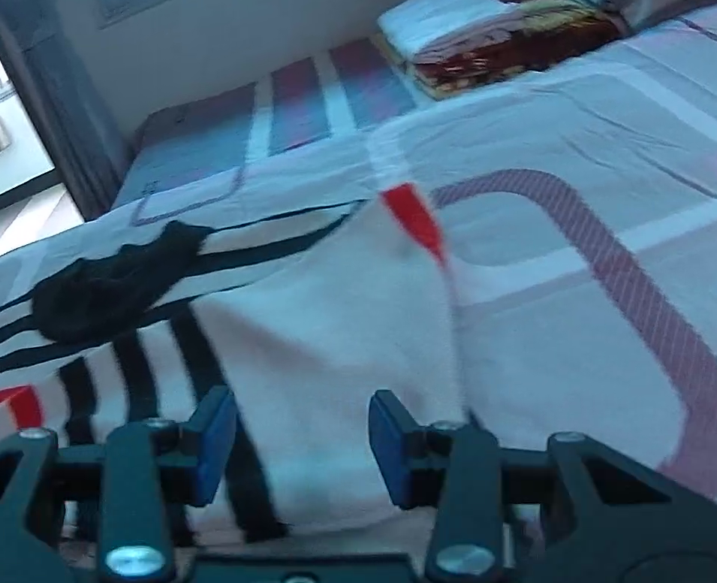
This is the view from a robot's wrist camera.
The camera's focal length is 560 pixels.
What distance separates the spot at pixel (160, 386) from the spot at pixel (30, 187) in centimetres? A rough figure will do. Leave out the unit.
336
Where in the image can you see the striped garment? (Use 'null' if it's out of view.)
(137, 360)
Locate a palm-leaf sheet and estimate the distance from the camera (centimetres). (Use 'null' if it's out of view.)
null
